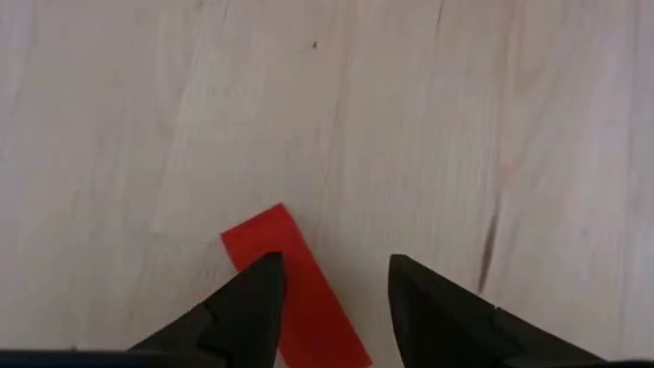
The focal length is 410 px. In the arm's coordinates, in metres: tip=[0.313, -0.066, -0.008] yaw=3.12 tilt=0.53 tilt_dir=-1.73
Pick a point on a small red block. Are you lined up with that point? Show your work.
Small red block: pixel (298, 302)
Where the gripper would land: (332, 270)
Error right in the image ≈ -0.009 m
Error up in the image ≈ -0.008 m
Image right, in the arm's axes = (cos(yaw), sin(yaw)) = (cos(3.12), sin(3.12)) = (-1.000, 0.022)
Image up, in the arm's axes = (-sin(yaw), cos(yaw)) = (-0.022, -1.000)
Move = error right × image right + error up × image up = -0.009 × (-1.000, 0.022) + (-0.008) × (-0.022, -1.000) = (0.009, 0.008) m
Target = tip + move = (0.313, -0.066) + (0.009, 0.008) = (0.322, -0.058) m
Length of the move = √(0.009² + 0.008²) = 0.012 m
Lined up (within 0.02 m)? 0.012 < 0.02, so yes
